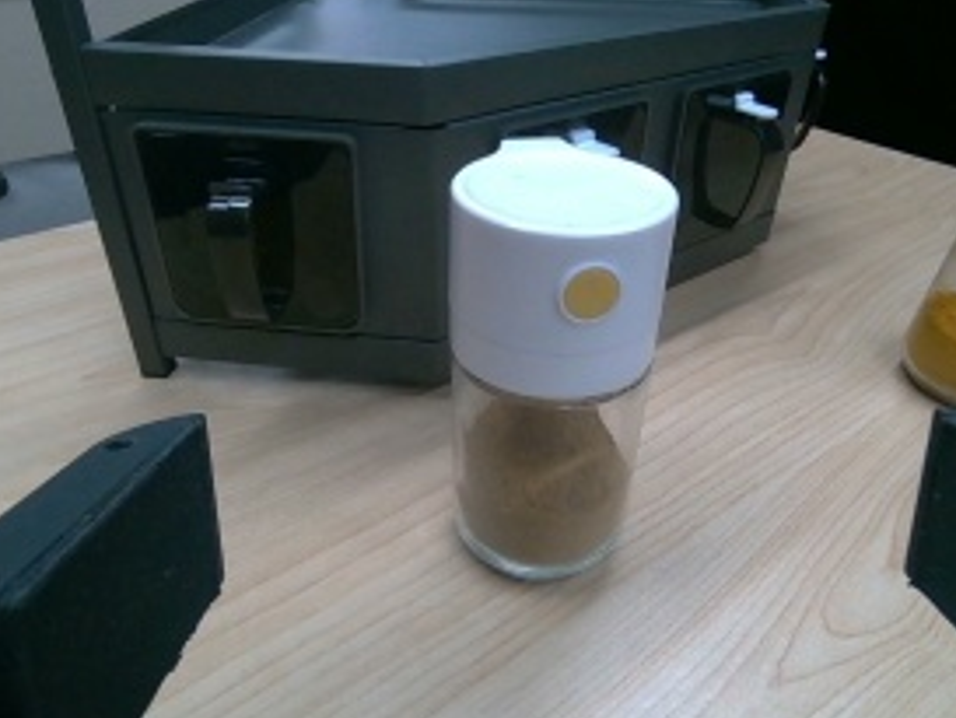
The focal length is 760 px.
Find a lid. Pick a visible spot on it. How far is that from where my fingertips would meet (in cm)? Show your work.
Where the fingertips would meet: at (549, 447), depth ≈ 11.4 cm
Lid: at (562, 211), depth ≈ 21.8 cm
Ahead = object depth - fingertip depth = 21.8 - 11.4 = 10.4 cm
Right of the fingertips ≈ 1.3 cm
Down from the fingertips ≈ -6.1 cm
Distance = √(ahead² + right² + down²) = √(10.4² + 1.3² + (-6.1)²) = 12.1 cm
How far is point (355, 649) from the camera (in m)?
0.27
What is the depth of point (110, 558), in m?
0.07
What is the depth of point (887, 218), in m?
0.59
